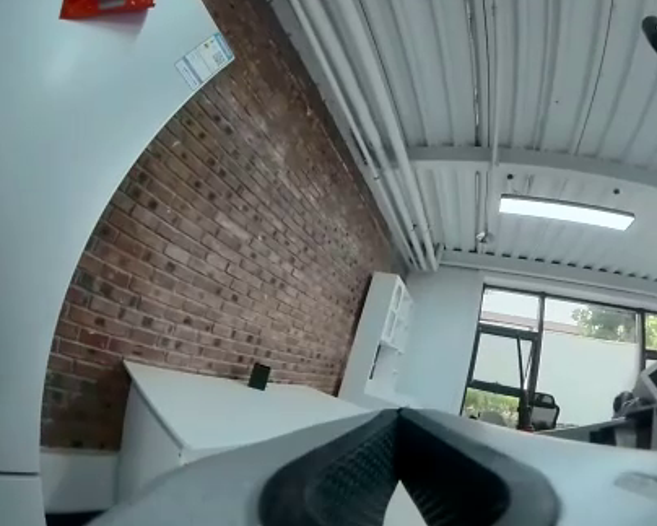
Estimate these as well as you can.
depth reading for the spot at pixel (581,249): 2.1 meters
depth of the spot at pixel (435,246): 3.4 meters
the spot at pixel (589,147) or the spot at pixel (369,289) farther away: the spot at pixel (369,289)
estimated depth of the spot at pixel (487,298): 3.2 meters
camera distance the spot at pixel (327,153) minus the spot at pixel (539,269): -0.8 meters
